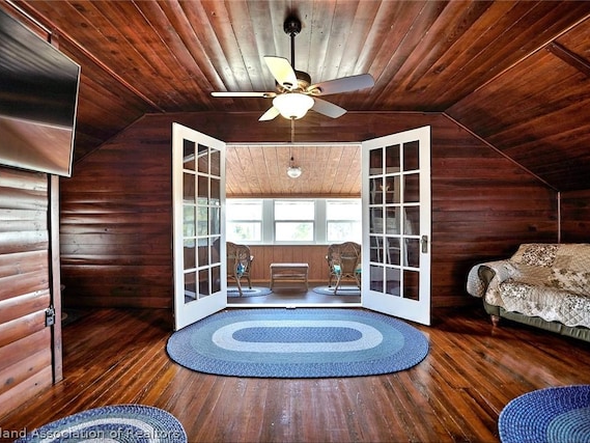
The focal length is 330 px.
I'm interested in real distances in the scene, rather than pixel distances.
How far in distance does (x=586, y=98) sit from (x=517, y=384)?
7.86 ft

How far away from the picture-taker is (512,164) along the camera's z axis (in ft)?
13.3

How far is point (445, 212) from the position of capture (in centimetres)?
404

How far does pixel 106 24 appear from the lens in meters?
2.21

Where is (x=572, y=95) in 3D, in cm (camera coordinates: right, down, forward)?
(237, -107, 282)

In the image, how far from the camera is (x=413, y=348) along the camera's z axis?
2887mm

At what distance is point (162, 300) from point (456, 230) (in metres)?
3.76

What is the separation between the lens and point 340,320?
3.62 metres

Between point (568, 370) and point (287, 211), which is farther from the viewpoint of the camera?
point (287, 211)

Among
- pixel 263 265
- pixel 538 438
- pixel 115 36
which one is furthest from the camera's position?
pixel 263 265

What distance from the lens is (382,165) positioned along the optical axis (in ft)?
12.8

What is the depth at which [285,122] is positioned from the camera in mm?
4042

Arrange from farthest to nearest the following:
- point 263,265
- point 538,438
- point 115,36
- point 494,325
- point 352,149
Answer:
point 263,265, point 352,149, point 494,325, point 115,36, point 538,438

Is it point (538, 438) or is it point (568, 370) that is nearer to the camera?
point (538, 438)

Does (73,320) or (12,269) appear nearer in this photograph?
(12,269)

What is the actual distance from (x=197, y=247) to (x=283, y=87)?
207 centimetres

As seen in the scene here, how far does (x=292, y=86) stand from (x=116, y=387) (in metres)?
2.39

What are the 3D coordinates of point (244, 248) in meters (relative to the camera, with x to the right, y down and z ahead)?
(-0.80, 0.42, 5.12)

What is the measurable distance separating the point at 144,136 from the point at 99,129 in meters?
0.49

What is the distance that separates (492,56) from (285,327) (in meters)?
3.05

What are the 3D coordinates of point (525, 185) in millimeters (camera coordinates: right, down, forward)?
(2842, -448, 4069)

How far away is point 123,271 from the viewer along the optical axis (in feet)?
13.4

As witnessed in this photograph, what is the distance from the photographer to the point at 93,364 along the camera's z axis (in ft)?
8.42
